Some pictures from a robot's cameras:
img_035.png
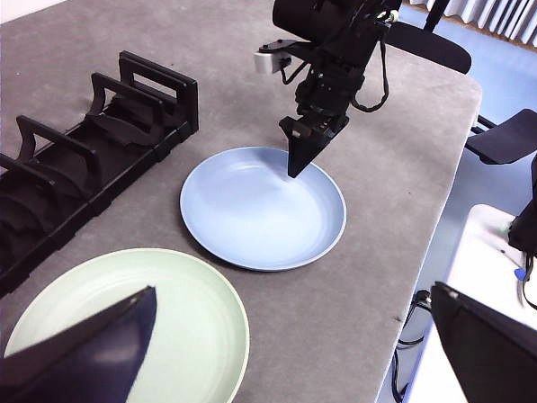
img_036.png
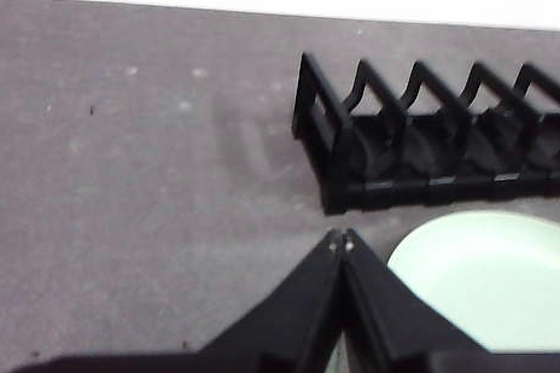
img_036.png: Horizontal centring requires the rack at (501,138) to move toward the left.
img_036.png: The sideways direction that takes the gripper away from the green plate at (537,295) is left.
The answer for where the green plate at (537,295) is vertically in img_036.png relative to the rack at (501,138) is down.
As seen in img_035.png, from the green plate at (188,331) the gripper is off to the right.
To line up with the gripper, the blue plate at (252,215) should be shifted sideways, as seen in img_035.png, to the right.
